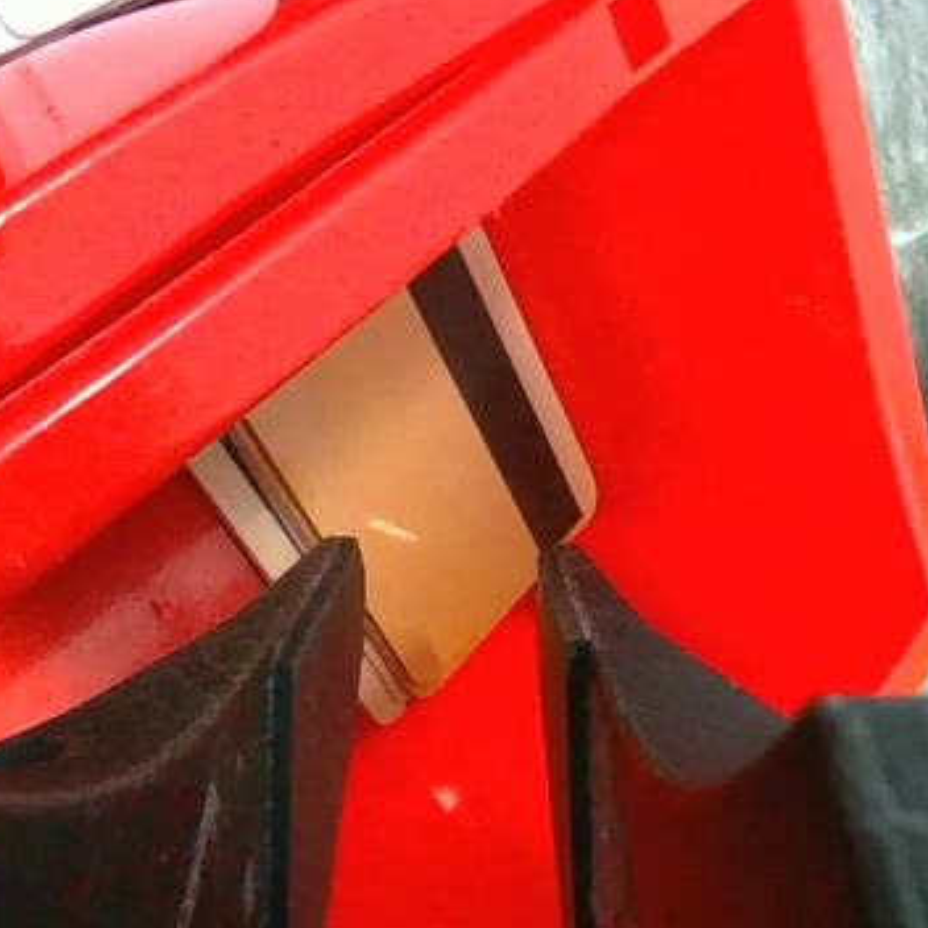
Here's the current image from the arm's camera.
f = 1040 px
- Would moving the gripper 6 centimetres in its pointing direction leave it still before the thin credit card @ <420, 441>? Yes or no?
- No.
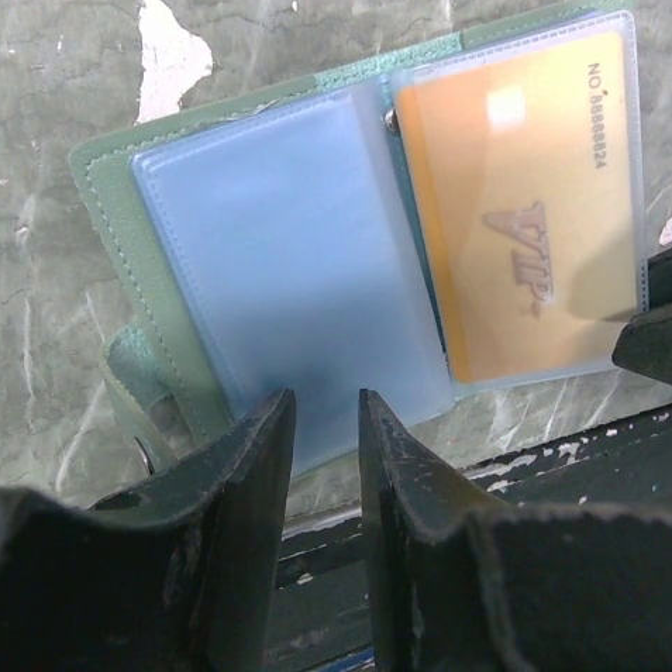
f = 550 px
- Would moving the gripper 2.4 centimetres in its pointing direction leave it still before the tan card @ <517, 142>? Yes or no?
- Yes.
